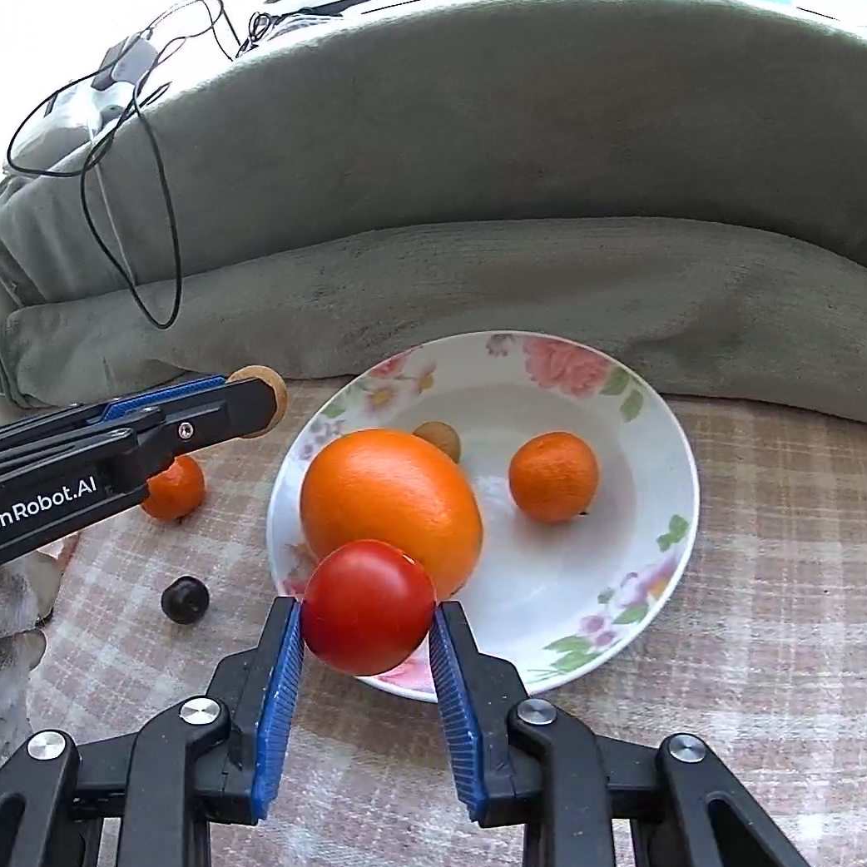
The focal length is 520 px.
**Question:** To tow the dark fruit at (185, 598) closer to the centre of the photo, which side of it should the rope be tied to, left or right?
**Answer:** Right.

**Question:** If I tell you to grab whichever is farther left in the image, which do you take, the red tomato at (369, 606) or the small tangerine at (554, 476)?
**Answer:** The red tomato.

**Question:** If they were matching objects, which would take up more pixels in this wrist-camera shot, the small tangerine at (554, 476) or the red tomato at (369, 606)?
**Answer:** The red tomato.

**Question:** If something is placed just right of the dark fruit at (185, 598) in the picture, is it on the side of the dark fruit at (185, 598) that faces the red tomato at (369, 606)?
**Answer:** Yes.

